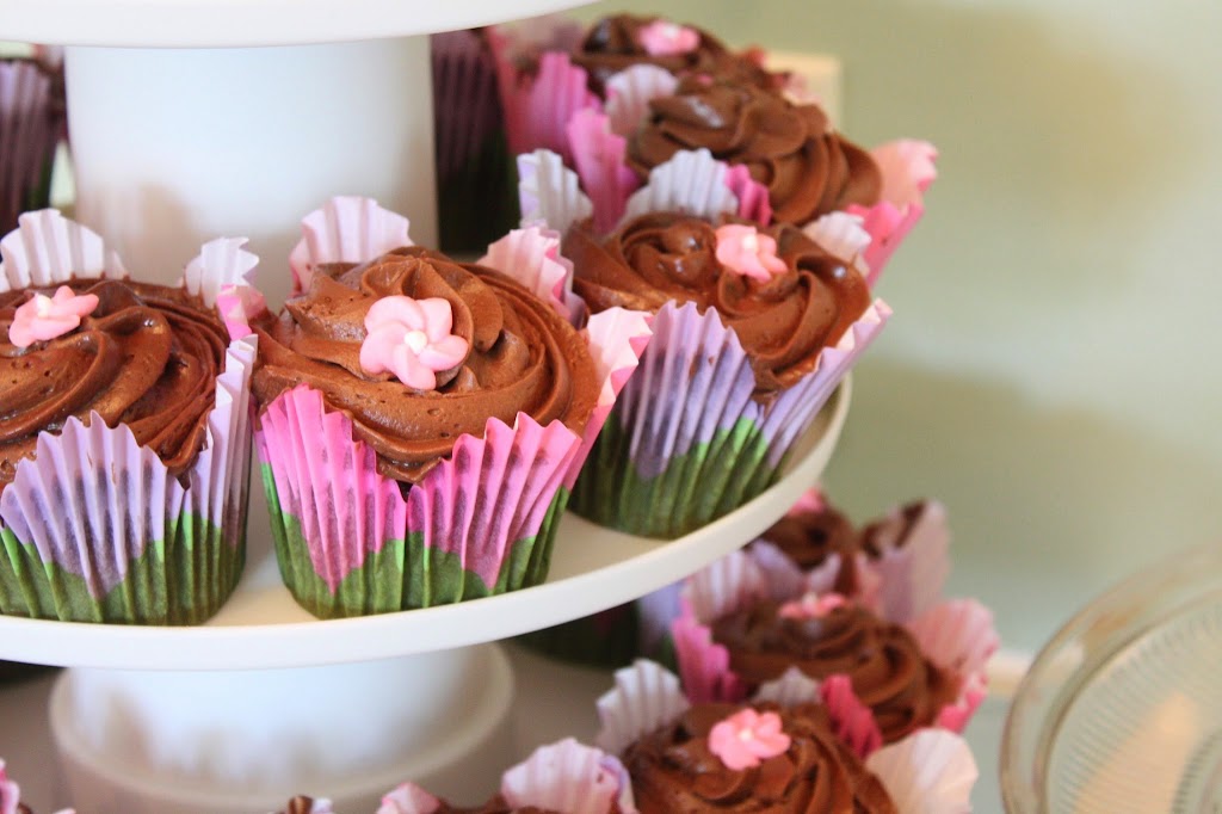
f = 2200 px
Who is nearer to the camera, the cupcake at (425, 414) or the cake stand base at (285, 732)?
cupcake
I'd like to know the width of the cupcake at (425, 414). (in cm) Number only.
6.5
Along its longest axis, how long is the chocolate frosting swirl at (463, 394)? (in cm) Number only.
6.4
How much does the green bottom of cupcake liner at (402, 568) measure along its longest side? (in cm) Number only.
5.3
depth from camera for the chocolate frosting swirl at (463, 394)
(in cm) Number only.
41.2
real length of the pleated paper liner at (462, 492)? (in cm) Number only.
8.5
